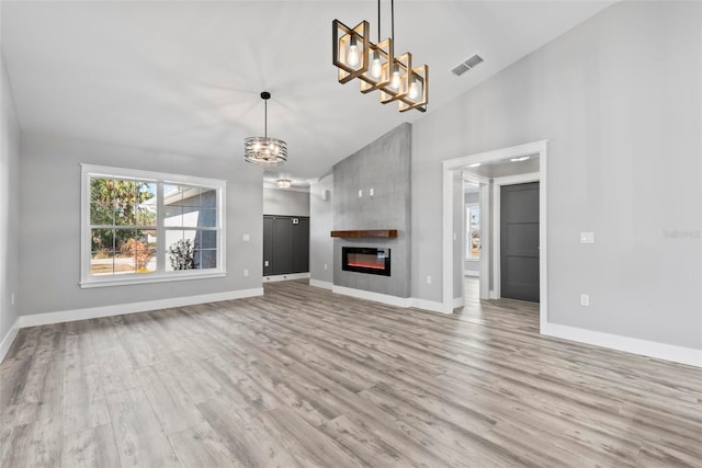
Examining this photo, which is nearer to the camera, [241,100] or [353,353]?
[353,353]

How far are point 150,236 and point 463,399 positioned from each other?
5.34 metres

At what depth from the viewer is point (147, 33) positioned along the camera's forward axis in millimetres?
2949

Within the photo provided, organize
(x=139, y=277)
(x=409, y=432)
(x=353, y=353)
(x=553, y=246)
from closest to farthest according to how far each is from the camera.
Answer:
(x=409, y=432) → (x=353, y=353) → (x=553, y=246) → (x=139, y=277)

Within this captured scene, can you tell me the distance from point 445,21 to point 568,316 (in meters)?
3.69

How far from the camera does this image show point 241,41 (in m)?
3.21

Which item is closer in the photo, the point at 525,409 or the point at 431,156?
the point at 525,409

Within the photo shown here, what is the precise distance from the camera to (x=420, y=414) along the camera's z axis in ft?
7.00

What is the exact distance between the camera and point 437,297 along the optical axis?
5.12 metres

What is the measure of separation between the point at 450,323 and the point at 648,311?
209 centimetres

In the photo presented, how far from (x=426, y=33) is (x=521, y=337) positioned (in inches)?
148

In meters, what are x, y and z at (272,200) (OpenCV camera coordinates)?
(-2.22, -0.96, 8.89)

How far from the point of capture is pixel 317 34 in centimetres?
333

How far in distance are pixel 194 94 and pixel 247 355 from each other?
321cm

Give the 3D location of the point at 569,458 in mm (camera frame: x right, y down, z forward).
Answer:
(1193, 1226, 1716)

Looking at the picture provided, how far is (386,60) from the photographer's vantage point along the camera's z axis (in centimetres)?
258

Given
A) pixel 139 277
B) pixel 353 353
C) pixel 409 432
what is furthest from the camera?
pixel 139 277

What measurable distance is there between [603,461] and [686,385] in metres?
1.65

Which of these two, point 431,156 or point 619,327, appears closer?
point 619,327

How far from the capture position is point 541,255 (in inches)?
157

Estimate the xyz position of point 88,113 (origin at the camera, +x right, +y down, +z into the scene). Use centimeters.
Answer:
(-338, -155, 404)

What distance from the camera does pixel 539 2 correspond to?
338 cm

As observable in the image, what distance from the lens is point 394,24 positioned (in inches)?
136
